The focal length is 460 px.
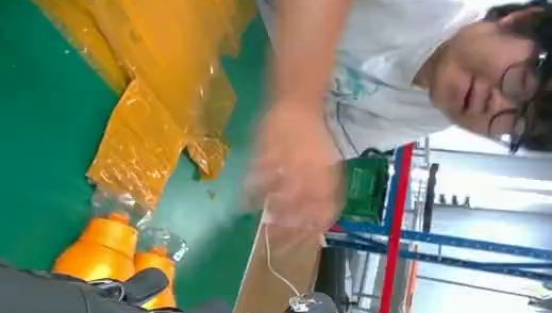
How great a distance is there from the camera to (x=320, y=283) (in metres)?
0.84

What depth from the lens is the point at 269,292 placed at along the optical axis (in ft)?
2.66

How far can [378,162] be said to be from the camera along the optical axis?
2941mm

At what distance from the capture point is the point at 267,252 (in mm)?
853

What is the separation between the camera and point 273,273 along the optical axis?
0.83m

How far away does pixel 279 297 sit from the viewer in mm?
802

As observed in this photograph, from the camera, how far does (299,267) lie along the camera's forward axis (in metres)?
0.83
